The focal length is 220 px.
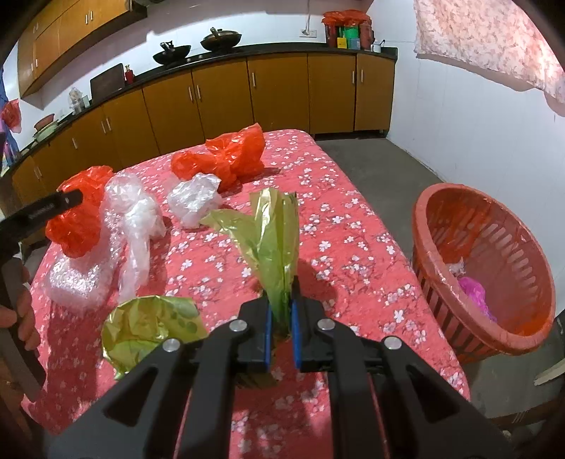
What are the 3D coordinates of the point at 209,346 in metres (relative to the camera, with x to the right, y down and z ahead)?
(-0.025, 0.039, 0.063)

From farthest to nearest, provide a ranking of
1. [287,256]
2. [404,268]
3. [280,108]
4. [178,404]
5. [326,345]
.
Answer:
[280,108], [404,268], [287,256], [326,345], [178,404]

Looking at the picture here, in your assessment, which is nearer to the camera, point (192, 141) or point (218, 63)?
point (218, 63)

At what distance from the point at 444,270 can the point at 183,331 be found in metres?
0.208

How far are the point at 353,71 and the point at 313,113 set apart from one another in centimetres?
47.5

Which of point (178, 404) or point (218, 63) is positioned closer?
point (178, 404)

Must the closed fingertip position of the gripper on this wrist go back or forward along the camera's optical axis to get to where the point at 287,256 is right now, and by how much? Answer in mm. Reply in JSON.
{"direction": "back", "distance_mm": 27}

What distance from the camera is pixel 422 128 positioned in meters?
1.206

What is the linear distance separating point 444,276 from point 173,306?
0.206 meters

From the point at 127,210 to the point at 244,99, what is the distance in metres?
1.406

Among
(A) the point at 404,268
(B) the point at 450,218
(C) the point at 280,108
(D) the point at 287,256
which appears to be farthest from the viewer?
(C) the point at 280,108

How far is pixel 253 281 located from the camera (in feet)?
0.573

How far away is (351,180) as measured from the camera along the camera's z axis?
119.2cm

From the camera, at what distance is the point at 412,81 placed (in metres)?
1.093

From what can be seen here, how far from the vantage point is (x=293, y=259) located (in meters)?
0.105

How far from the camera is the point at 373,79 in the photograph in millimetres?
1271

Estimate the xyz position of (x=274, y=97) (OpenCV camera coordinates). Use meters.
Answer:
(-0.051, -0.935, 1.311)

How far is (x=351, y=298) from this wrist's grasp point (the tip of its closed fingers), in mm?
61

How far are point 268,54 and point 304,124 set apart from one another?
1.988 ft

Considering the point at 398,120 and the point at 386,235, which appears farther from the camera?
the point at 398,120

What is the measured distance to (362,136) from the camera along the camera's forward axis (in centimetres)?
168.4

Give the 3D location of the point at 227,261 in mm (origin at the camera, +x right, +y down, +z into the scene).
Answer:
(-49, 28, 192)

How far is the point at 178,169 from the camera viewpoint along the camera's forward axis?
0.747 ft

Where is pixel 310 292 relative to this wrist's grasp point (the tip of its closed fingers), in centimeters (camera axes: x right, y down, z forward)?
(2.1, 1.2, 3.4)

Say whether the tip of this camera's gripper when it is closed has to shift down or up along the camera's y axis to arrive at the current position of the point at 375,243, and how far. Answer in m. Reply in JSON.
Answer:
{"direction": "up", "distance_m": 0.025}

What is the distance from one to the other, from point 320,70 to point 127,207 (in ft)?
5.112

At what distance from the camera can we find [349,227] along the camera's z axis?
0.211m
